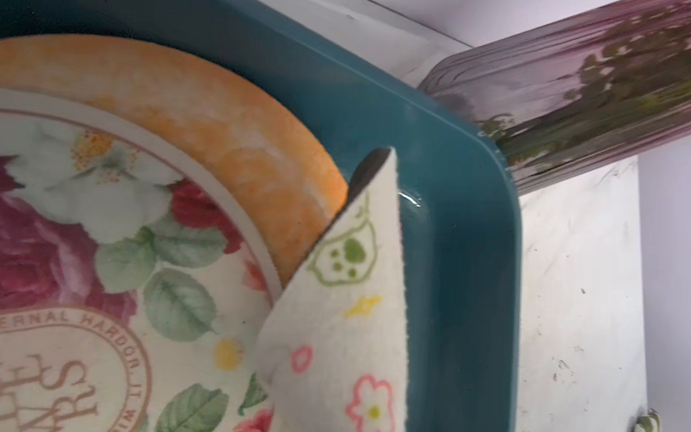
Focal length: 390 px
Q: Roughly how far is the spot at (x=285, y=113) from the spot at (x=344, y=68) in the actual scene in centimetres? No need to be exact.
A: Estimated: 3 centimetres.
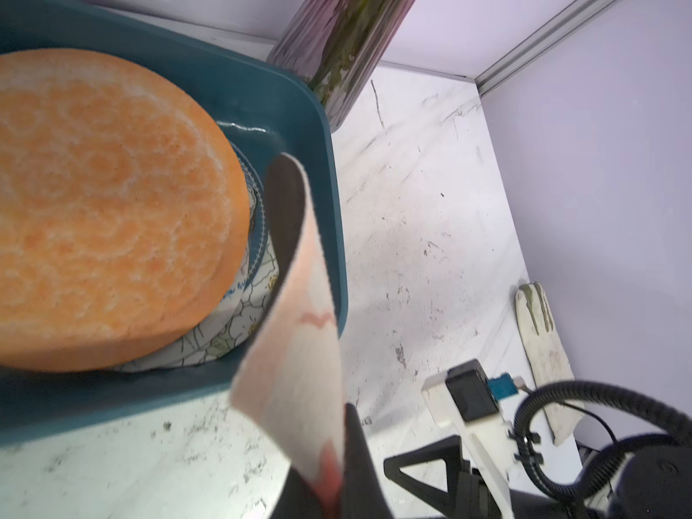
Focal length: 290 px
Q: Roughly how far is the spot at (x=293, y=465) from the spot at (x=223, y=304) in the actual scene in centimetres? No need to be exact.
A: Estimated: 21 centimetres.
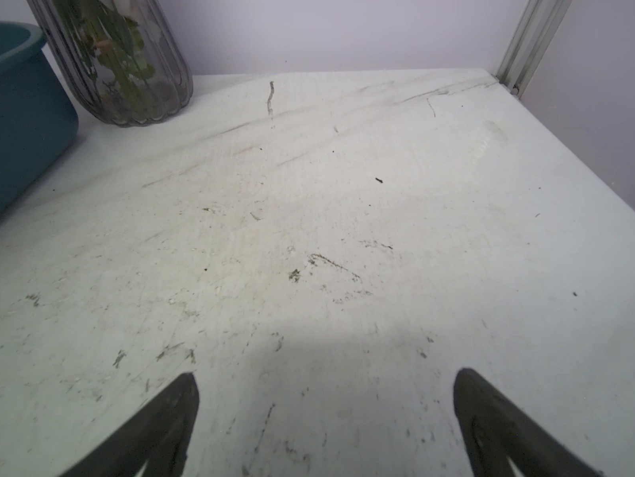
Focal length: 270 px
Q: Roughly how far is the spot at (x=528, y=35) from the spot at (x=368, y=420) in the actual scene in centimetres? No need to be exact.
A: Estimated: 45 centimetres.
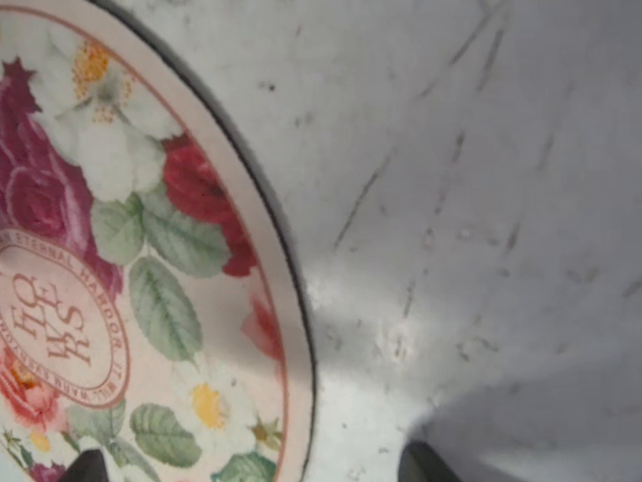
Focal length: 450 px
Q: Roughly how far is the spot at (x=640, y=218) from the spot at (x=526, y=7) in the actual scene in centimetres? No need to be exact.
A: Estimated: 3 centimetres.
